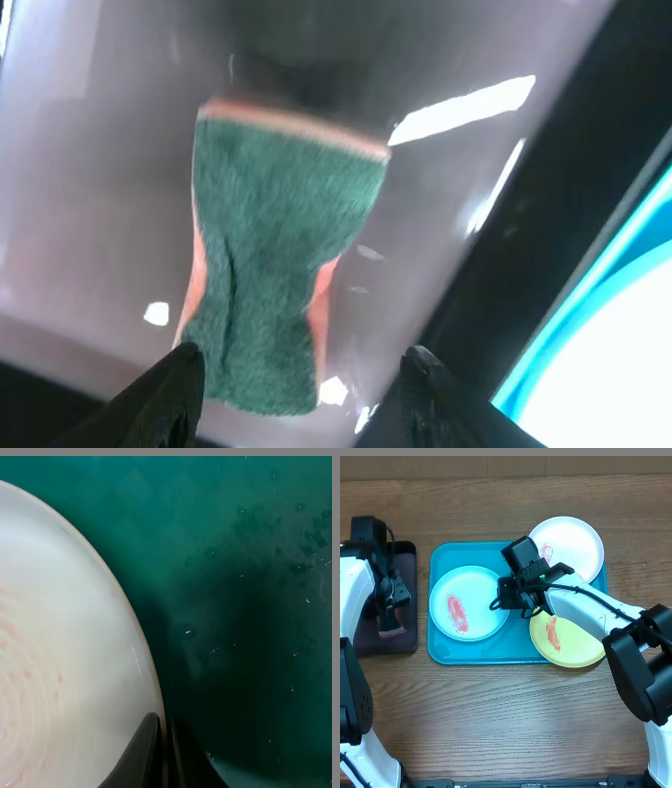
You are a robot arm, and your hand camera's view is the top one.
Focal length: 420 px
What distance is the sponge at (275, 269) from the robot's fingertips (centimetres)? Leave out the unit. 3.2
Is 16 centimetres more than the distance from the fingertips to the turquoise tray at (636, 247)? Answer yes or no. yes
